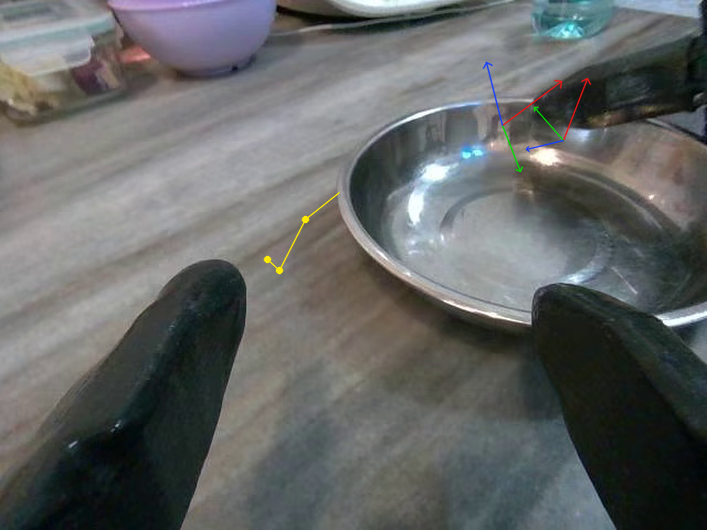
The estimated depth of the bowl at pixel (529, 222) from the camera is 19.0 cm.
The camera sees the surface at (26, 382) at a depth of 15.0 cm.
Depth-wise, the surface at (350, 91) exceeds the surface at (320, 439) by 19.1 cm.
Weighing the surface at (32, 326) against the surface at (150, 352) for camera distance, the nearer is the surface at (150, 352).
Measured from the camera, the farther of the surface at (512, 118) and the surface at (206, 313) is the surface at (512, 118).
